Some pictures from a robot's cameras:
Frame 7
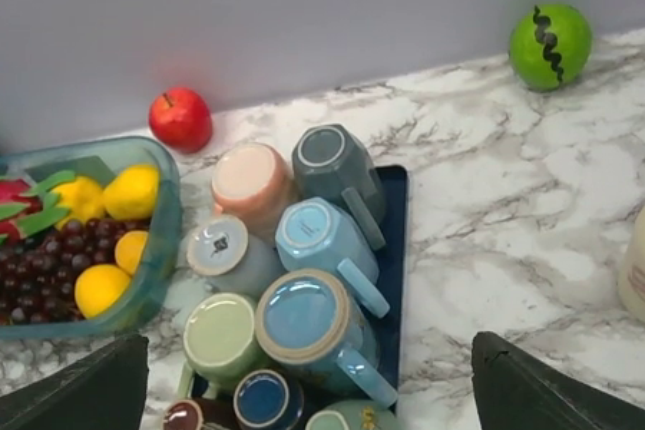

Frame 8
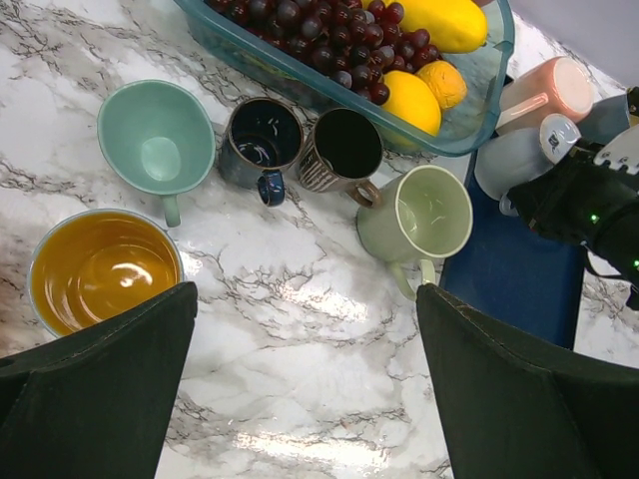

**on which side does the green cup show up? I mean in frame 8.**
Right.

